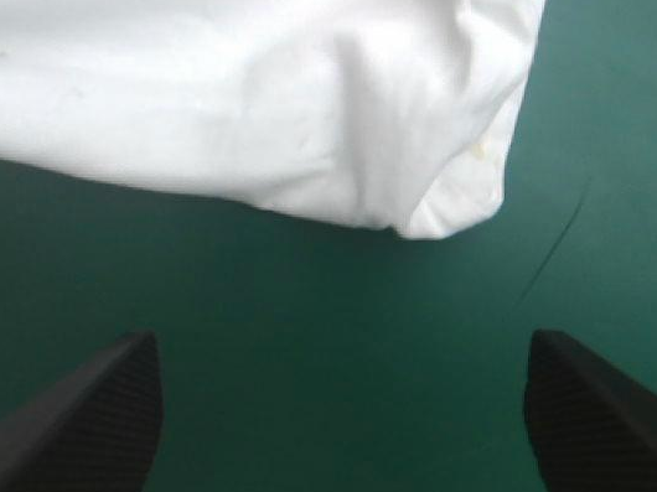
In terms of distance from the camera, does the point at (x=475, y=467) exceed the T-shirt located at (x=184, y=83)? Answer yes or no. Yes.
